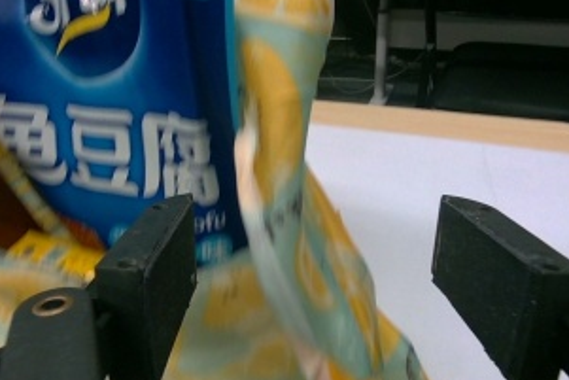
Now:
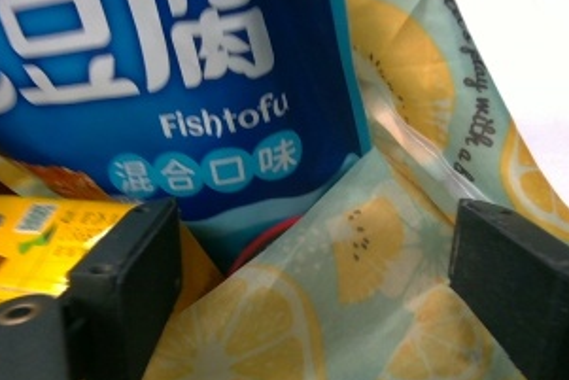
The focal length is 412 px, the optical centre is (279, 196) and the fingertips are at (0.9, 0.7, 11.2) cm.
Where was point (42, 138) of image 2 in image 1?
[74, 205]
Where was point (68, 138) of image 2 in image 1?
[92, 206]
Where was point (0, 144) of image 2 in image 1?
[49, 199]
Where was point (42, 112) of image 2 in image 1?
[78, 191]
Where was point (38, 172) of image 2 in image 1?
[67, 223]
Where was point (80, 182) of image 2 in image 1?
[90, 235]
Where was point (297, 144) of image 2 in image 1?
[229, 243]
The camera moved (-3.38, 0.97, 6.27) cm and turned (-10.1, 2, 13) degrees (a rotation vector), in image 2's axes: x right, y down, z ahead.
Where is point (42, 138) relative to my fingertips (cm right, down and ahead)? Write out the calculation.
In image 1: (74, 205)
Lens distortion: small
Corrected for the turn = (74, 205) rotated by (10.1, -2, -13) degrees = (55, 181)
Shift in y = 181 - 138 = 43 px
Pixels from centre = 181 - 196 = -15 px
Depth = (focal length × move down - pixels from centre × move ahead) / shift = (412 × 0.97 - (-15) × 6.27) / 43 = (399.64 - (-94.05)) / 43 = 493.69 / 43 = 11.5 cm
Right of the camera = (x - centre x) × depth / focal length = (42 - 279) × 11.5 / 412 = -6.6 cm
Down from the camera = (y - centre y) × depth / focal length = (138 - 196) × 11.5 / 412 = -1.6 cm
Offset = (right, down, depth) - fingertips = (-6.6, -1.6, 11.5) - (0.9, 0.7, 11.2) = (-7.5, -2.3, 0.3) cm
Between the fingers? no
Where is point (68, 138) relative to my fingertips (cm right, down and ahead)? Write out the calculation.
In image 1: (92, 206)
Lens distortion: small
Corrected for the turn = (92, 206) rotated by (10.1, -2, -13) degrees = (73, 178)
Shift in y = 178 - 138 = 40 px
Pixels from centre = 178 - 196 = -18 px
Depth = (focal length × move down - pixels from centre × move ahead) / shift = (412 × 0.97 - (-18) × 6.27) / 40 = (399.64 - (-112.86)) / 40 = 512.5 / 40 = 12.8 cm
Right of the camera = (x - centre x) × depth / focal length = (68 - 279) × 12.8 / 412 = -6.6 cm
Down from the camera = (y - centre y) × depth / focal length = (138 - 196) × 12.8 / 412 = -1.8 cm
Offset = (right, down, depth) - fingertips = (-6.6, -1.8, 12.8) - (0.9, 0.7, 11.2) = (-7.5, -2.5, 1.6) cm
Between the fingers? no
